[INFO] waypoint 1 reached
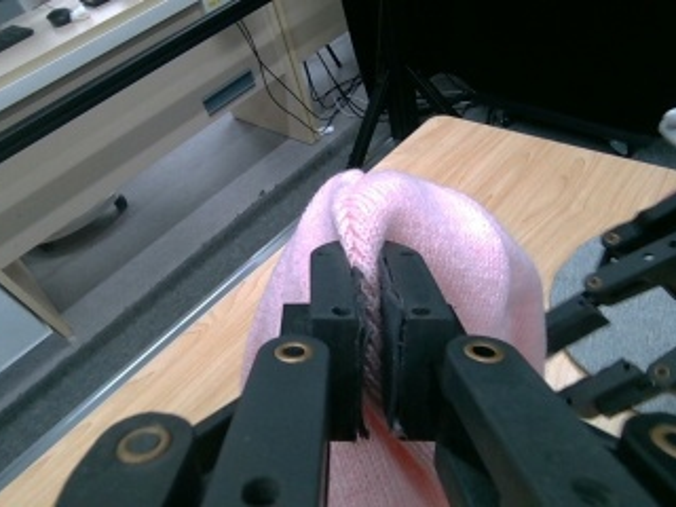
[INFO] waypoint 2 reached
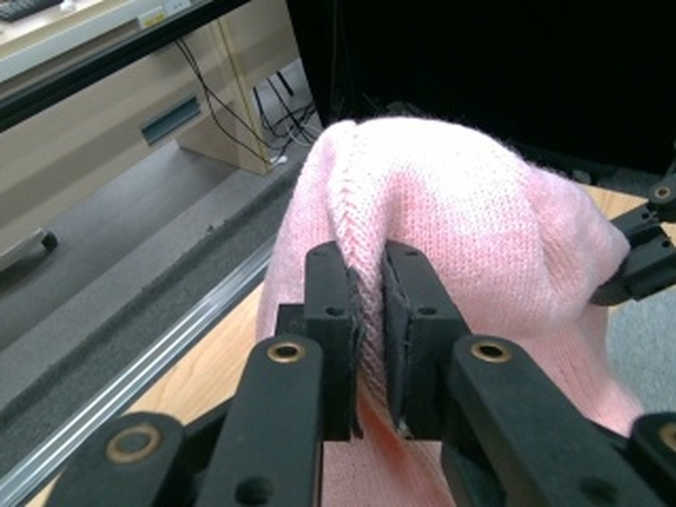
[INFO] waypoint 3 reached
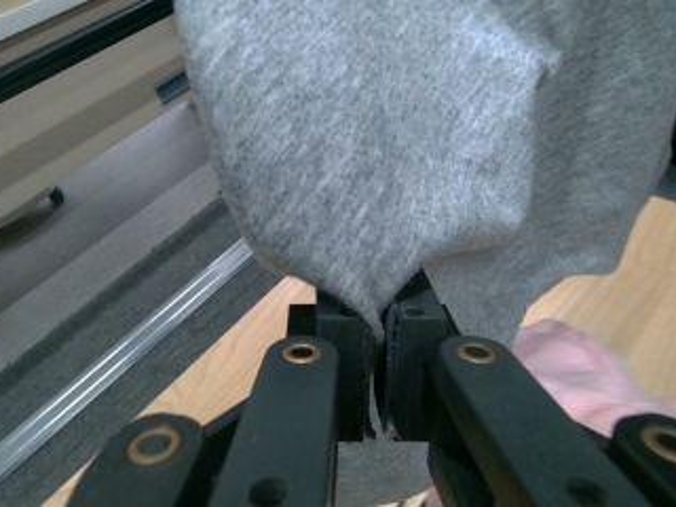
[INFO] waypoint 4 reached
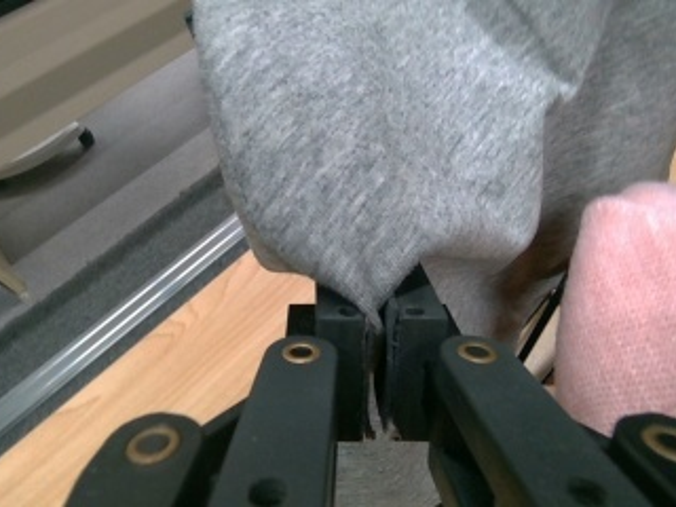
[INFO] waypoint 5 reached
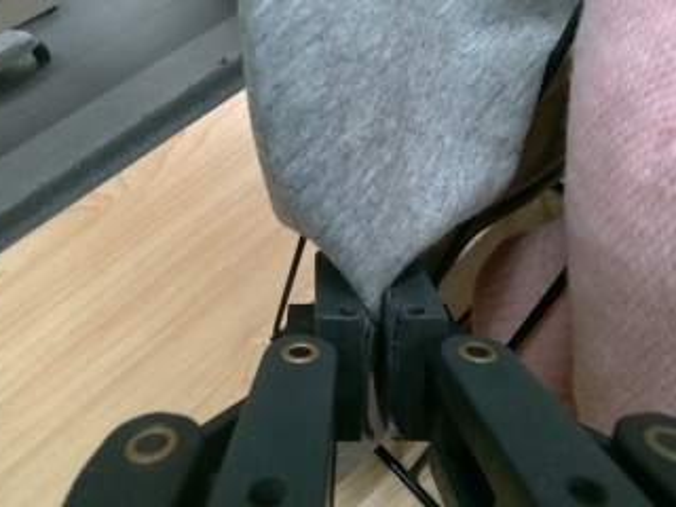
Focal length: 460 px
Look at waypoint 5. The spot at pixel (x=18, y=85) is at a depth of 1.4 m.
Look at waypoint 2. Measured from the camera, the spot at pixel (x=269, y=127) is 1.9 m away.
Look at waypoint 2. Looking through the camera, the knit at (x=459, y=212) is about 0.1 m away.
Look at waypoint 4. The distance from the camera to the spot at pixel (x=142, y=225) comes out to 1.3 m.
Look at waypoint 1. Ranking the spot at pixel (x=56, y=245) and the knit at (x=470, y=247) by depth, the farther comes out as the spot at pixel (x=56, y=245).
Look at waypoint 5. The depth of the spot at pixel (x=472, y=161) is 0.1 m.
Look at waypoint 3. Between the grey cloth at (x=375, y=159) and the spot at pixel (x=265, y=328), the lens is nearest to the grey cloth at (x=375, y=159).
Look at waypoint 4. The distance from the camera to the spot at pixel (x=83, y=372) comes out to 1.1 m.
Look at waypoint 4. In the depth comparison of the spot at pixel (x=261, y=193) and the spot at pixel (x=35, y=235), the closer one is the spot at pixel (x=261, y=193).
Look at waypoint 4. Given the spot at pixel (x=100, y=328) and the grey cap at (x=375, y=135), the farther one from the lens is the spot at pixel (x=100, y=328).
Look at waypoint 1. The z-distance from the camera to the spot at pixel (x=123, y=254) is 1.6 m.
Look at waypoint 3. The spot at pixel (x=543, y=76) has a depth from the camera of 0.1 m.
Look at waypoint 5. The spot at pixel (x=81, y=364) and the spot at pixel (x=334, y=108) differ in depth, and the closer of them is the spot at pixel (x=334, y=108).
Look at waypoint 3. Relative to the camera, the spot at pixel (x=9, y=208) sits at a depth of 1.1 m.
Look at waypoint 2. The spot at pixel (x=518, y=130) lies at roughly 1.3 m from the camera.
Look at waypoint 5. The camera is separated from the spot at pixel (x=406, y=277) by 0.1 m.
